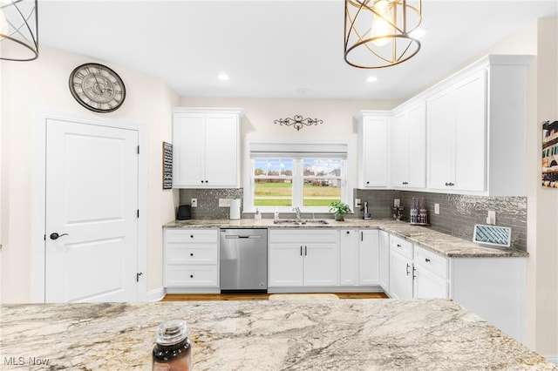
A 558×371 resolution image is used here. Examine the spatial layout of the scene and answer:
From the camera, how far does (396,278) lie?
322 cm

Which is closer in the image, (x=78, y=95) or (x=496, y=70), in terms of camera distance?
(x=496, y=70)

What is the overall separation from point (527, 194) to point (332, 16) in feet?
6.93

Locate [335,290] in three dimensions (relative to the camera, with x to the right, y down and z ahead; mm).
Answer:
(752, 1404, 3697)

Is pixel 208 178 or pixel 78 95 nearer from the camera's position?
pixel 78 95

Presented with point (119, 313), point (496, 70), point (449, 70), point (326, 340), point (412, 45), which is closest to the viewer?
point (326, 340)

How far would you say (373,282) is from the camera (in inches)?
144

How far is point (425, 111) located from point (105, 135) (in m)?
3.56

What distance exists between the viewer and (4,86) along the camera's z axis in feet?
7.86

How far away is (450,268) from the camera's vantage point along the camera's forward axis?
7.47 feet

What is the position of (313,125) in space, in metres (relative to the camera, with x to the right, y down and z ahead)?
(0.53, -0.92, 4.28)

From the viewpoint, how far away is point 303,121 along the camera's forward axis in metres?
4.27

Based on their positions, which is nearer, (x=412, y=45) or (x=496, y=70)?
(x=496, y=70)

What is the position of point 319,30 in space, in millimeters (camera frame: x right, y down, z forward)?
(346, -1326, 2357)

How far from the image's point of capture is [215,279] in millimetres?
3594

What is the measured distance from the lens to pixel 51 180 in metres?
2.66

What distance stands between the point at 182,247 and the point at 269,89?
2418 mm

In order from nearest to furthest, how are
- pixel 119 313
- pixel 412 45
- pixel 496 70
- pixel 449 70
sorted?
pixel 119 313 → pixel 496 70 → pixel 412 45 → pixel 449 70

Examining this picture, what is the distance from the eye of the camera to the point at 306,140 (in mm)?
4258

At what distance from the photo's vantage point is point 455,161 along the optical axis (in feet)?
8.64

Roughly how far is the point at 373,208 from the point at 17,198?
4233mm

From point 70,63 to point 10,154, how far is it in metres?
1.06

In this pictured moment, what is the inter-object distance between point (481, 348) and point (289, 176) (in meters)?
3.58
